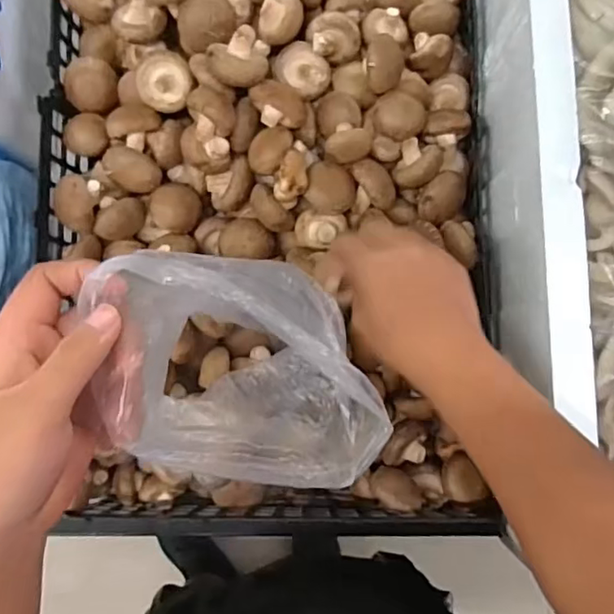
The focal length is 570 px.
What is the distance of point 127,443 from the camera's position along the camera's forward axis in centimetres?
28.7

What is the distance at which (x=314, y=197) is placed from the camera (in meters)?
0.509

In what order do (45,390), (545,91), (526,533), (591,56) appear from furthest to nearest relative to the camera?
1. (591,56)
2. (545,91)
3. (526,533)
4. (45,390)

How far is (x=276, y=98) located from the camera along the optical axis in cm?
49.1

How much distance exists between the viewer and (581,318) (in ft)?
1.293

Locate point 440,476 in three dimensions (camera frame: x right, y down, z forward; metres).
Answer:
(0.122, 0.156, 0.530)

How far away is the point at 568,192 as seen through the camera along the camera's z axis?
405mm

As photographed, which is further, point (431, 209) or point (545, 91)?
point (431, 209)

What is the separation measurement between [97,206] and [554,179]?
38.0 cm

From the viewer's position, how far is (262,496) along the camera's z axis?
0.512m

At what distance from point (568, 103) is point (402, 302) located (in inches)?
7.58

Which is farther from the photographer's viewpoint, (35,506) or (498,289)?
(498,289)

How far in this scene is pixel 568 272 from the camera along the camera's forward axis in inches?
15.57

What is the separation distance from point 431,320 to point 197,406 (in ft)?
0.537

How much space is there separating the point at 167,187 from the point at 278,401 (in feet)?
0.808

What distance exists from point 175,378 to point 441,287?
0.751 ft

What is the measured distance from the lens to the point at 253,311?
305 mm

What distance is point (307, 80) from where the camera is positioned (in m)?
0.515

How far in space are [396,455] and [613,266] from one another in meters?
0.238

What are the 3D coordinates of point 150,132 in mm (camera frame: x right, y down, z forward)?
(-141, -158, 516)

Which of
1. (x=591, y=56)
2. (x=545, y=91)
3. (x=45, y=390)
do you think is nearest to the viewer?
(x=45, y=390)

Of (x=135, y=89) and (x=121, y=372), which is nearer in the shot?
(x=121, y=372)

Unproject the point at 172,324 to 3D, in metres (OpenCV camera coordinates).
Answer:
(-0.078, 0.010, 0.331)
